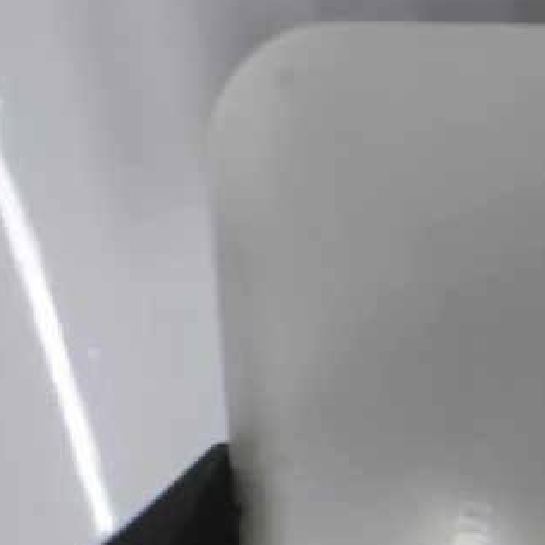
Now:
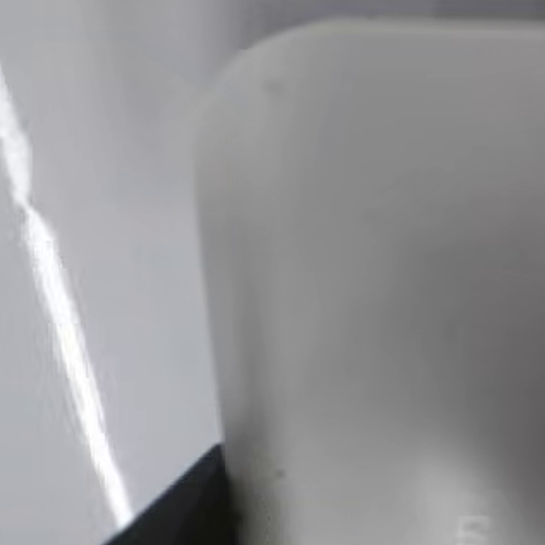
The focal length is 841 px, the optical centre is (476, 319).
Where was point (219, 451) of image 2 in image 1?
on the gripper
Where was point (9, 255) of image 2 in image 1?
out of view
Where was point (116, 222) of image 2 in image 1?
out of view
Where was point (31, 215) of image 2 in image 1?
out of view
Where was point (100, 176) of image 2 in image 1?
out of view
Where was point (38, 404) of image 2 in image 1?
out of view
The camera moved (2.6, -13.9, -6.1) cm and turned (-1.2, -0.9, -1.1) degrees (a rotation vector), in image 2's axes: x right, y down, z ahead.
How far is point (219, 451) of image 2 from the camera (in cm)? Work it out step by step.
In image 1: it moves with the camera, so can't triangulate
Depth ~ 11.2 cm
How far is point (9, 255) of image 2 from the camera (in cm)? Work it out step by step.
In image 1: out of view, so can't triangulate
Depth ~ 16.6 cm
